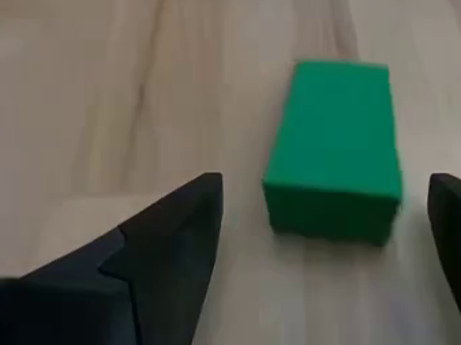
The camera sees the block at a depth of 10 cm.
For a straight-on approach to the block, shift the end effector 0 cm to the right and 1 cm up.
